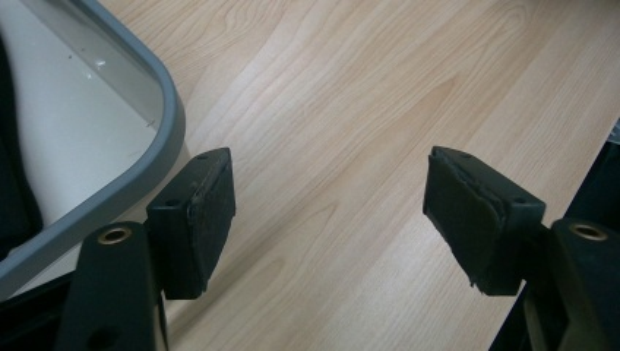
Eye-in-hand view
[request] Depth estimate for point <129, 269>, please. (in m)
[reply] Point <129, 269> sits about 0.060 metres away.
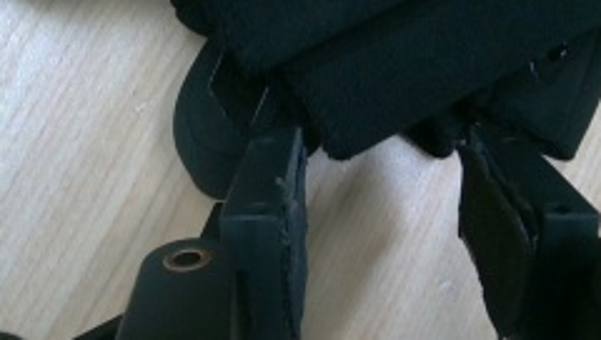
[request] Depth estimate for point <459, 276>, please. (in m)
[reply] Point <459, 276> sits about 0.128 metres away.
